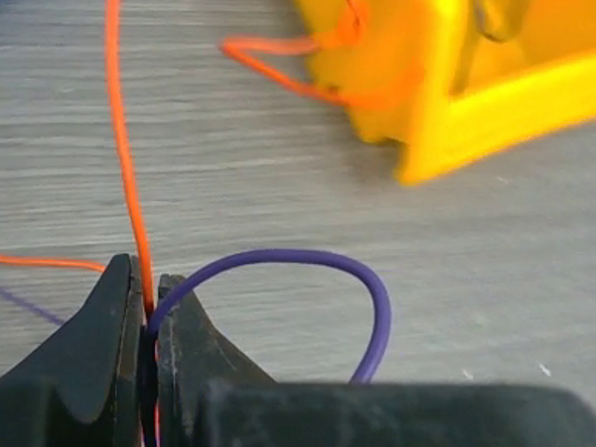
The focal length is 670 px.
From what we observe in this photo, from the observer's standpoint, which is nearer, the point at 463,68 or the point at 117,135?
the point at 117,135

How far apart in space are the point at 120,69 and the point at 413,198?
0.417ft

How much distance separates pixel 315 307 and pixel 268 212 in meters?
0.039

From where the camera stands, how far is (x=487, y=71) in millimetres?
313

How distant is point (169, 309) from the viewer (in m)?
0.109

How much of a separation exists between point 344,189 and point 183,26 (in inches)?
3.59

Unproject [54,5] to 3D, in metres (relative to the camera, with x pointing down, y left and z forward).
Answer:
(-0.084, 0.093, 0.240)

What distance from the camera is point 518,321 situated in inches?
11.10

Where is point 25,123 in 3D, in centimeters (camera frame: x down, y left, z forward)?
(-3.6, 9.7, 22.2)

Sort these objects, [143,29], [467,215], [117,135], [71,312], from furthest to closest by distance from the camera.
[467,215]
[143,29]
[117,135]
[71,312]

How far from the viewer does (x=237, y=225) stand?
0.244 m

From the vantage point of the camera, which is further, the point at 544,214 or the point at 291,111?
the point at 544,214

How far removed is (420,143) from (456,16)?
44 mm

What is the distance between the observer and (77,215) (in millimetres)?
221

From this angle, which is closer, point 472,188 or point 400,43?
point 400,43

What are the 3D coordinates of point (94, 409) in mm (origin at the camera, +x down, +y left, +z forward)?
(20, 22, 69)

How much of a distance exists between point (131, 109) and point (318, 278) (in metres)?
0.094

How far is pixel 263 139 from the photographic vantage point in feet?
0.852

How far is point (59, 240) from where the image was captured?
21.6 cm

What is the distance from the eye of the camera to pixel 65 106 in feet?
0.756

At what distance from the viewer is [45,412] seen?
0.124 ft

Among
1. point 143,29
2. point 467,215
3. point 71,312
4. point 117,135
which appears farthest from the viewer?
point 467,215

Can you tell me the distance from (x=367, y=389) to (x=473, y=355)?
0.243m
